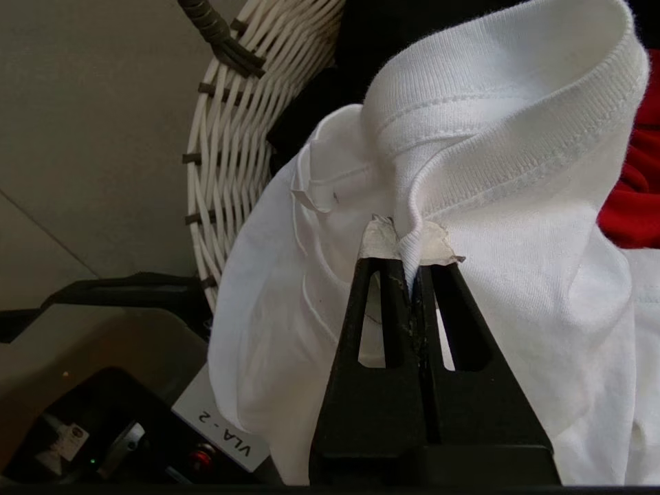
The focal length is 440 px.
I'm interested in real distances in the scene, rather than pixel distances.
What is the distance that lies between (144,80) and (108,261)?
28.2cm

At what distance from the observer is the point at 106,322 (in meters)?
0.43

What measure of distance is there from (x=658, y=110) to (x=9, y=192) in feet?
2.80

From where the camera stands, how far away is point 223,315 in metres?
0.28

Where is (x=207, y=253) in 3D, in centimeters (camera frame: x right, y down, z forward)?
(-7.6, 0.3, 28.9)

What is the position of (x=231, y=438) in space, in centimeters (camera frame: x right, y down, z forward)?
(-9.1, 17.7, 42.6)

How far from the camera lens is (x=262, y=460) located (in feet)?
1.39

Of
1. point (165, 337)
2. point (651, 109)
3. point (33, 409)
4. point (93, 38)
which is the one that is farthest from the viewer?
point (93, 38)

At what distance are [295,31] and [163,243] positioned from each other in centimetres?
49.7

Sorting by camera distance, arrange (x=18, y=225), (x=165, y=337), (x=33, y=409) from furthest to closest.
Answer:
1. (x=18, y=225)
2. (x=33, y=409)
3. (x=165, y=337)

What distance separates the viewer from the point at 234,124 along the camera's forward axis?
282mm

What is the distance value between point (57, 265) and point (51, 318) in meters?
0.34

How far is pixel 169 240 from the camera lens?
68.4 centimetres

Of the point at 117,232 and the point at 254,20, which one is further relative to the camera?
the point at 117,232

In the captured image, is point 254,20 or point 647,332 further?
point 254,20

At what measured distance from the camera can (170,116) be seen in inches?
24.60

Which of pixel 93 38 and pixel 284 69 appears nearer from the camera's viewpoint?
pixel 284 69

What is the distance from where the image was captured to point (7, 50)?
66.3cm

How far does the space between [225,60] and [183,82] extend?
39.9 cm

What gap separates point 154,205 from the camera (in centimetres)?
67.4

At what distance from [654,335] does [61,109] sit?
74.5 cm

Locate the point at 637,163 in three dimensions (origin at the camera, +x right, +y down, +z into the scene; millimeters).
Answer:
(155, -42, 215)

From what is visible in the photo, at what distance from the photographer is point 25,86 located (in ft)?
2.21
